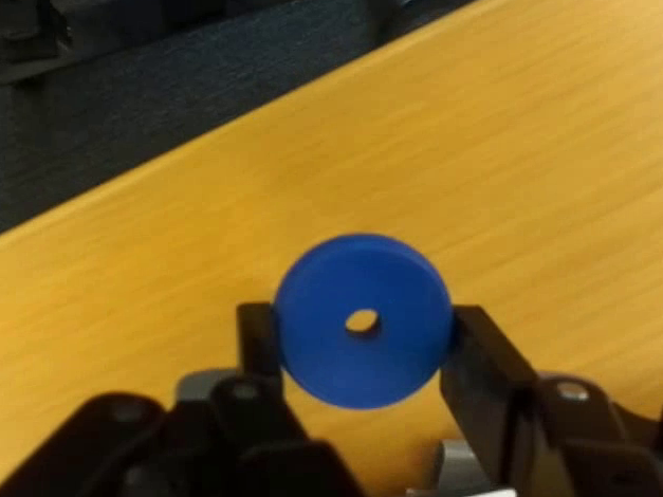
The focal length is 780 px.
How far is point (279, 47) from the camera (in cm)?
117.3
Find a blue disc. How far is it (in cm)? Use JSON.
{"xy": [367, 373], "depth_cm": 16.0}
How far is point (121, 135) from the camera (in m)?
1.19
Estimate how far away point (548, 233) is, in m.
0.21
